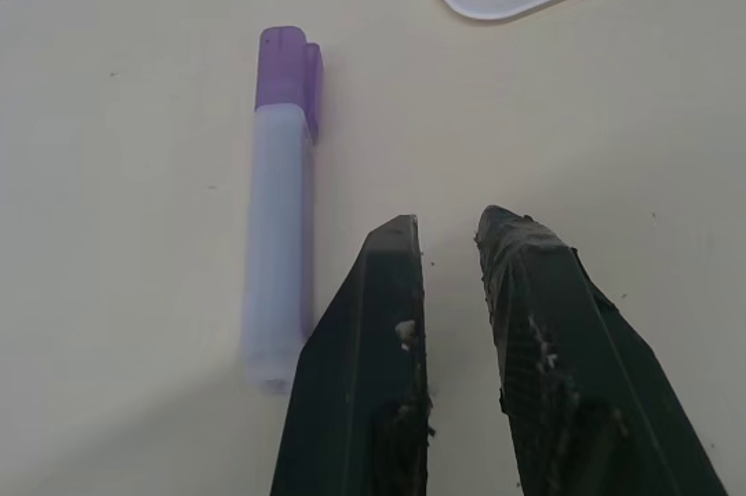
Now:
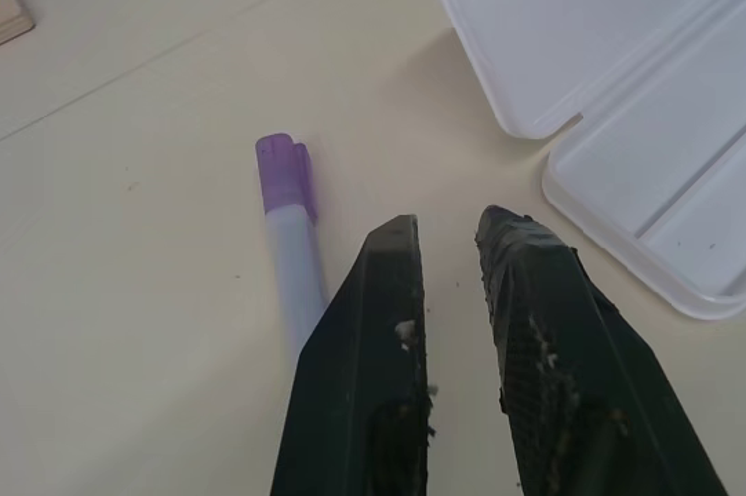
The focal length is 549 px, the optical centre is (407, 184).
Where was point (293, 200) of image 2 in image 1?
[291, 100]
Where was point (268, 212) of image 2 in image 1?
[259, 107]
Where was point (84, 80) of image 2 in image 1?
out of view
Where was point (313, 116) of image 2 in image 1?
[337, 30]
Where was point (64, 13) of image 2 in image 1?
out of view
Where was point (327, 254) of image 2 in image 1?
[323, 179]
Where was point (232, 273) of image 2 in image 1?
[207, 183]
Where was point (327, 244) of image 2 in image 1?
[325, 169]
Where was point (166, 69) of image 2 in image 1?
out of view
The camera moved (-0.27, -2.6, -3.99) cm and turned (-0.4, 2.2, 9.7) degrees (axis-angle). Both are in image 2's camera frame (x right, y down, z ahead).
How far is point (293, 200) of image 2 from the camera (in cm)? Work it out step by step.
Same point in image 1: (291, 100)
Lens distortion: small
With the camera's turn undone = (291, 100) rotated by (0.4, -2.2, -9.7) degrees = (256, 118)
Shift in y = 118 - 200 = -82 px
Pixels from centre = 118 - 184 = -66 px
Depth = (focal length * move down - pixels from centre * move ahead) / shift = (549 * (-2.6) - (-66) * (-3.99)) / (-82) = (-1427.4 - 263.34) / (-82) = -1690.74 / (-82) = 20.6 cm
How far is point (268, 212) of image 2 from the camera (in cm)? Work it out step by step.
Same point in image 1: (259, 107)
Lens distortion: small
With the camera's turn undone = (259, 107) rotated by (0.4, -2.2, -9.7) degrees = (225, 130)
Shift in y = 130 - 212 = -82 px
Pixels from centre = 130 - 184 = -54 px
Depth = (focal length * move down - pixels from centre * move ahead) / shift = (549 * (-2.6) - (-54) * (-3.99)) / (-82) = (-1427.4 - 215.46) / (-82) = -1642.86 / (-82) = 20.0 cm
